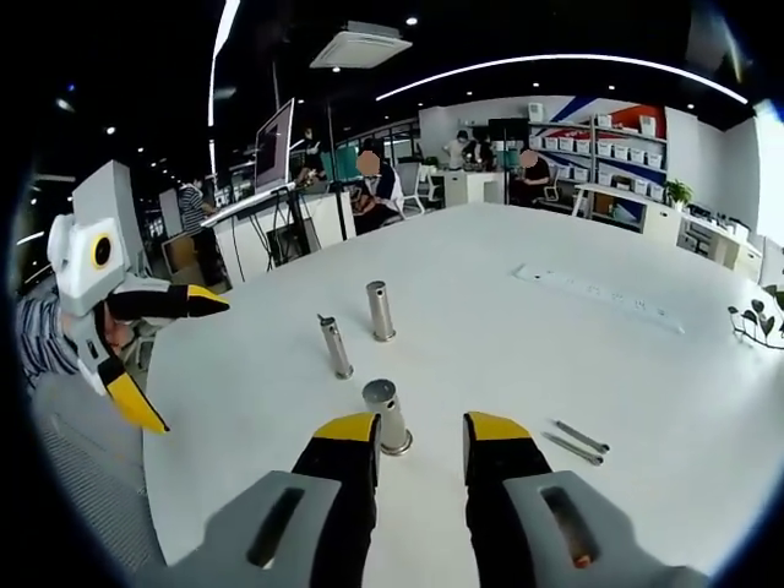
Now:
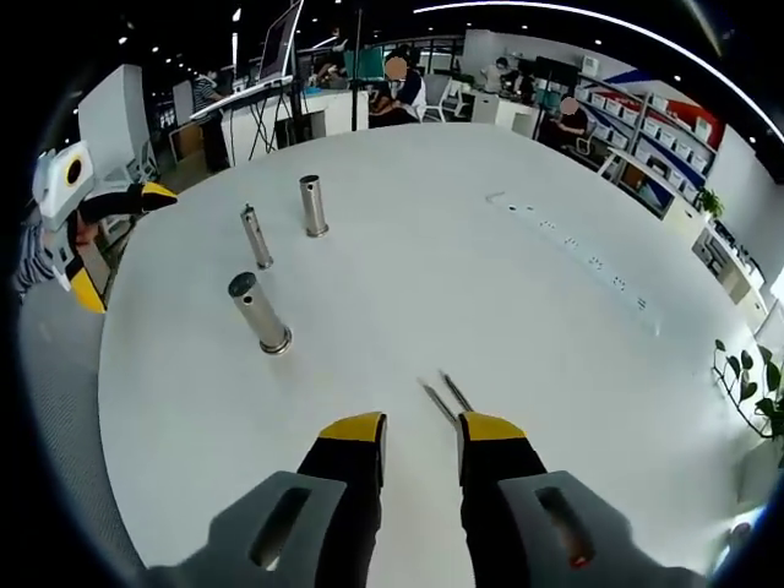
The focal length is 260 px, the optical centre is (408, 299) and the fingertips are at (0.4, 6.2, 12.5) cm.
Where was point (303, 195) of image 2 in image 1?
[370, 301]
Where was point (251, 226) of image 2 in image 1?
[334, 336]
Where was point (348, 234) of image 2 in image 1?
[416, 333]
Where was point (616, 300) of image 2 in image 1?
[643, 321]
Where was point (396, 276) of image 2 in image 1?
[477, 360]
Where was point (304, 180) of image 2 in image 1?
[371, 286]
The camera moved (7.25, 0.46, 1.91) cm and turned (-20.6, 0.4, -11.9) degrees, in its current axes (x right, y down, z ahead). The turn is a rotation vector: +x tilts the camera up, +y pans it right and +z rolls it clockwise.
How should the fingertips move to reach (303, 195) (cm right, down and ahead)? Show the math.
In image 1: (370, 301)
Lens distortion: too large to triangulate
Estimated depth ≈ 22.2 cm
Right of the camera ≈ -10.2 cm
Down from the camera ≈ -10.1 cm
Offset = (right, down, depth) - fingertips = (-10.2, -10.1, 22.2) - (0.4, 6.2, 12.5) = (-10.6, -16.3, 9.7) cm
Between the fingers? no
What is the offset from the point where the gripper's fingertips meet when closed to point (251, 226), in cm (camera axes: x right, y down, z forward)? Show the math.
In image 1: (334, 336)
Lens distortion: too large to triangulate
Estimated depth ≈ 18.5 cm
Right of the camera ≈ -13.3 cm
Down from the camera ≈ -6.3 cm
Offset = (right, down, depth) - fingertips = (-13.3, -6.3, 18.5) - (0.4, 6.2, 12.5) = (-13.7, -12.5, 6.0) cm
Between the fingers? no
